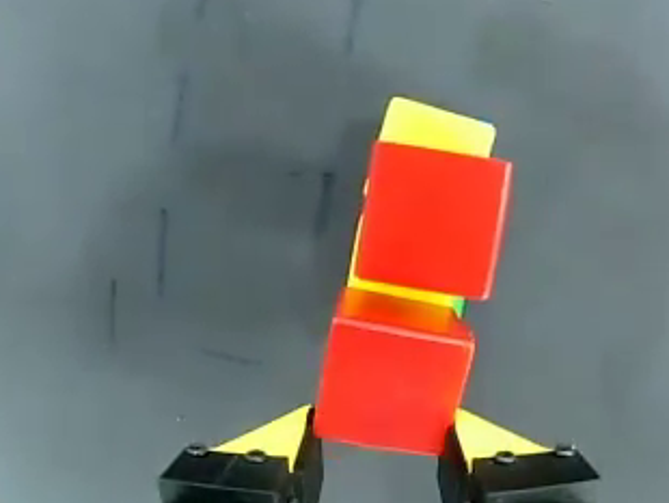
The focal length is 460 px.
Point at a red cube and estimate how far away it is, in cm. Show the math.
Position in the image: (398, 355)
Edge pixels: (324, 359), (463, 389)
Span in the image = √((463 − 324)² + (389 − 359)²) = 142 px
Physical span ≈ 3.0 cm
Depth = focal length × physical span ÷ span in the image = 460 × 3.0 ÷ 142 = 9.7 cm
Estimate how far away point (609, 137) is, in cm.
20.3
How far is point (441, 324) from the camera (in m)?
0.098
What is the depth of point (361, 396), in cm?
9.3
